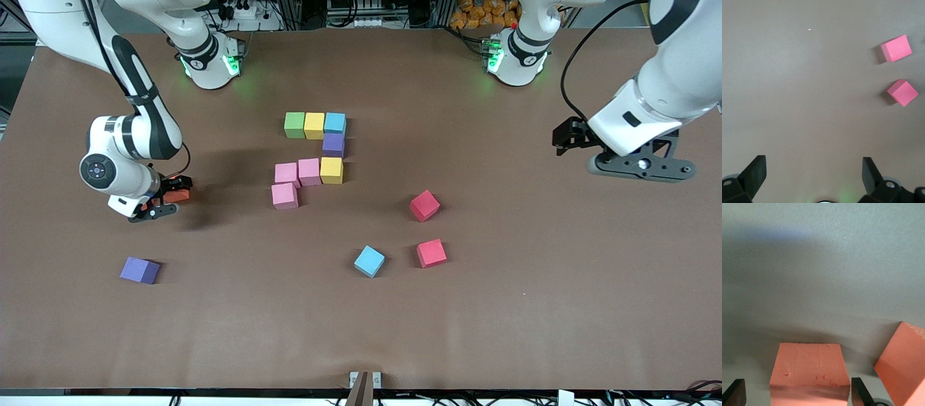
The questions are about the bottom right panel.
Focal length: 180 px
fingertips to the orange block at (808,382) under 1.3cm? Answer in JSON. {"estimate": false}
